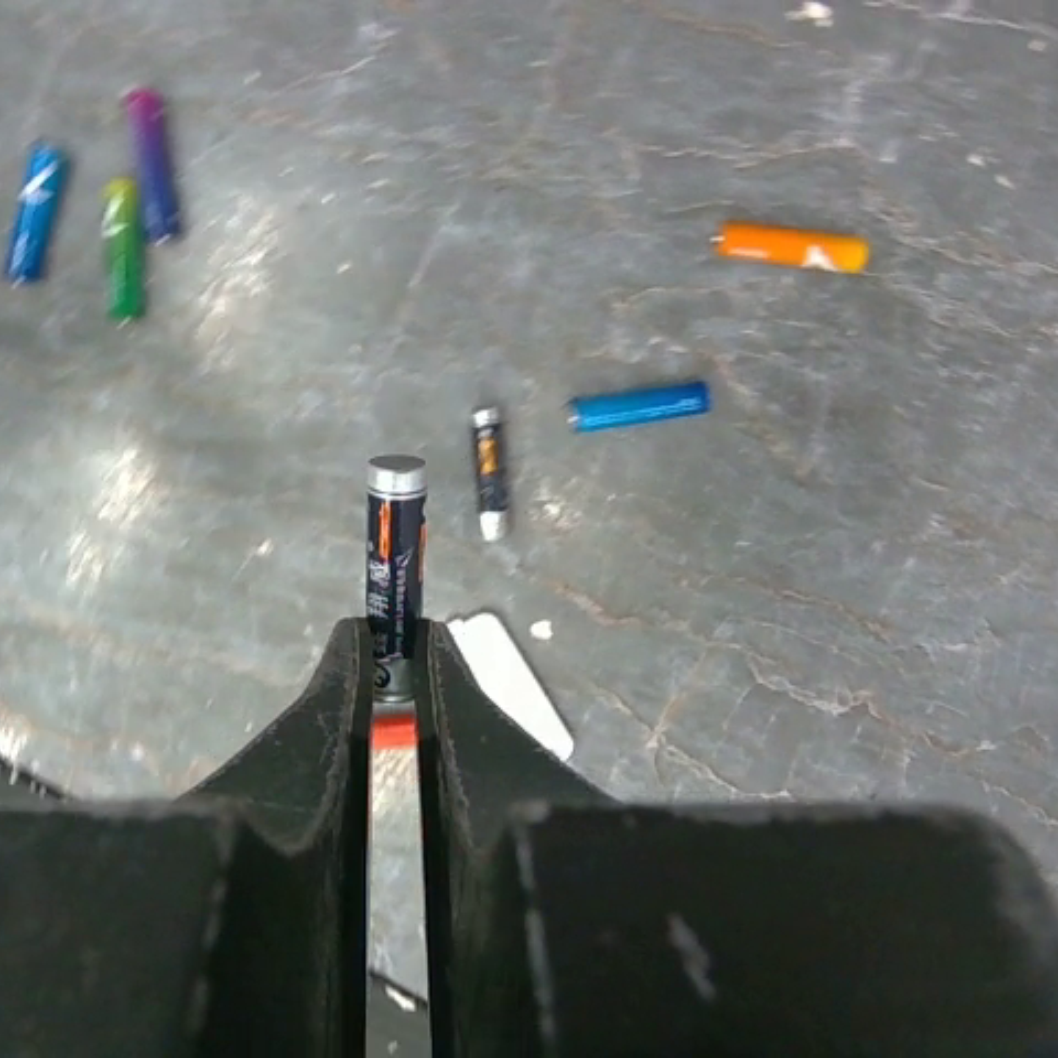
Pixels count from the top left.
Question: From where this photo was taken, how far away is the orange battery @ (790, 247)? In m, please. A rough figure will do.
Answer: 0.25 meters

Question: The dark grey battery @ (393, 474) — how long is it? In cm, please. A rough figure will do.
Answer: 4 centimeters

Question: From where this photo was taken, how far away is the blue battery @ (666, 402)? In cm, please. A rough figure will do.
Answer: 27 centimeters

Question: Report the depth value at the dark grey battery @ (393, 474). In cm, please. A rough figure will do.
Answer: 13 centimeters

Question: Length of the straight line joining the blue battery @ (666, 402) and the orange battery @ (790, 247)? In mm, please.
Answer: 57 millimeters

